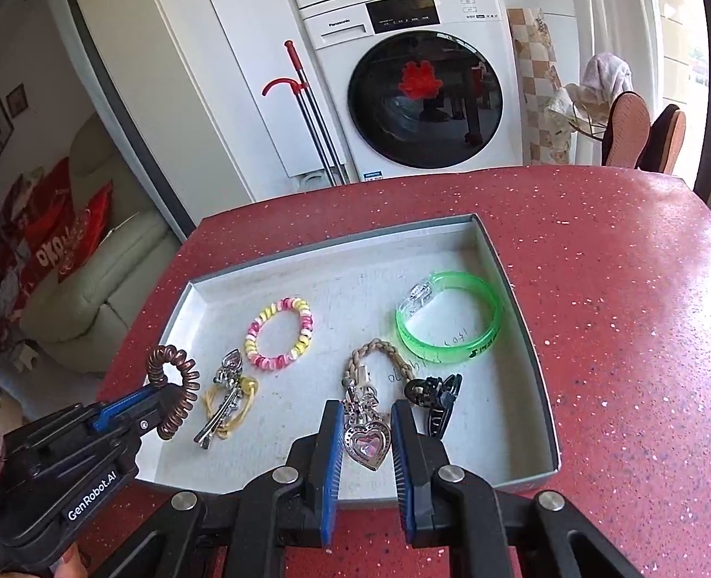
Would you say the yellow elastic located at column 249, row 385 or the grey tray located at column 527, row 350 is farther from the camera?
A: the yellow elastic B: the grey tray
A: the yellow elastic

How far back from the lens is the silver heart-shaped clip located at column 370, row 443?
A: 119 mm B: 65 mm
A: 119 mm

Taking depth into account, what's the distance between the yellow elastic located at column 249, row 385 and the grey tray located at column 527, row 350?
A: 861 mm B: 192 mm C: 522 mm D: 316 mm
B: 192 mm

Distance of pixel column 319, row 120 from the lens?
A: 846 mm B: 1732 mm
A: 846 mm

Which is nearest the camera out of the white washing machine located at column 417, row 82 and pixel column 256, row 471?
A: pixel column 256, row 471 B: the white washing machine located at column 417, row 82
A: pixel column 256, row 471

